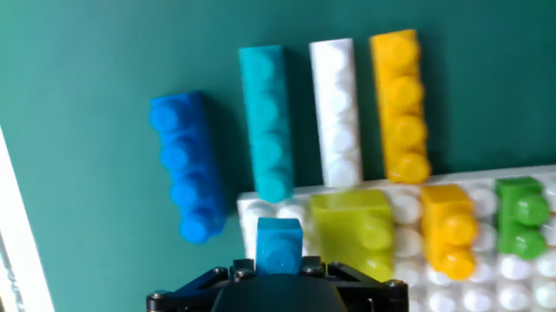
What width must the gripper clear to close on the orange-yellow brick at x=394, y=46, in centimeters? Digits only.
3.4
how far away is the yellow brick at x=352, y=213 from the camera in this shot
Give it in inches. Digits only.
12.2
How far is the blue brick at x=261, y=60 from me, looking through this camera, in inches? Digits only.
11.5
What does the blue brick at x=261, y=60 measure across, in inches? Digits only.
1.3
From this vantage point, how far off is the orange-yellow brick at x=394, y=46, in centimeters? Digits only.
30.7
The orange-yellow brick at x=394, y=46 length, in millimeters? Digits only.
125
